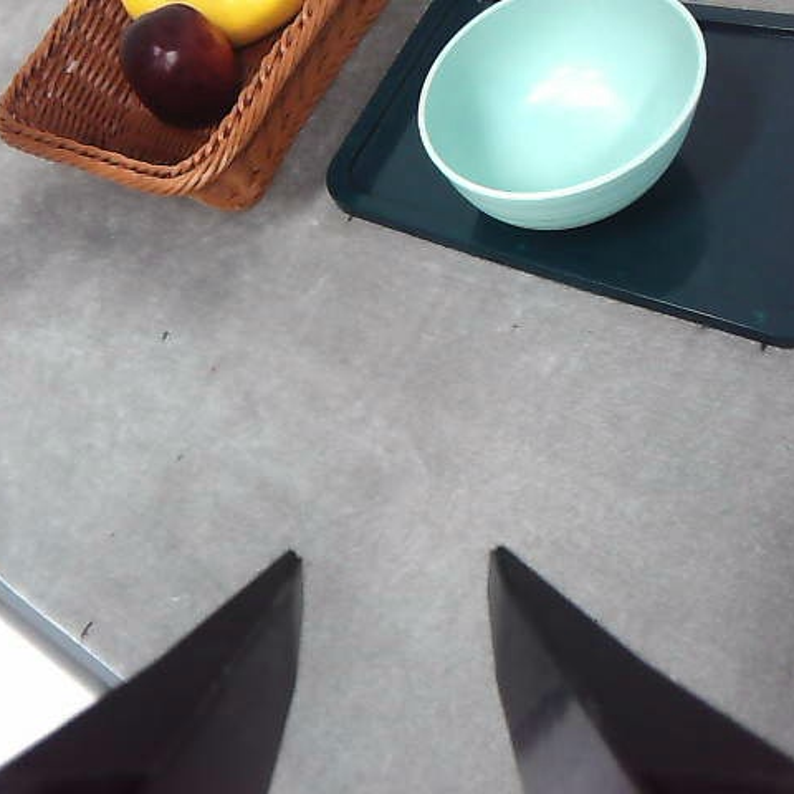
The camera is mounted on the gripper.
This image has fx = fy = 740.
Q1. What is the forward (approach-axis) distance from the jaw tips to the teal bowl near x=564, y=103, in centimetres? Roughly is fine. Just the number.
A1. 29

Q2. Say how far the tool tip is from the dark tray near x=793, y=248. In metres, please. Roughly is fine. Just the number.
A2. 0.27

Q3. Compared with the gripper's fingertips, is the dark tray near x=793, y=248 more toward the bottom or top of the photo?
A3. top

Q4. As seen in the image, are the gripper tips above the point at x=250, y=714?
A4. yes

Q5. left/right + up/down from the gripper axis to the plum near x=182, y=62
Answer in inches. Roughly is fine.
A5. left: 5; up: 4

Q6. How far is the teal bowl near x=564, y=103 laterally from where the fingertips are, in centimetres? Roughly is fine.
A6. right: 9

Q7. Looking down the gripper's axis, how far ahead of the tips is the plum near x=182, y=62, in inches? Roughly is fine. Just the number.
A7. 14

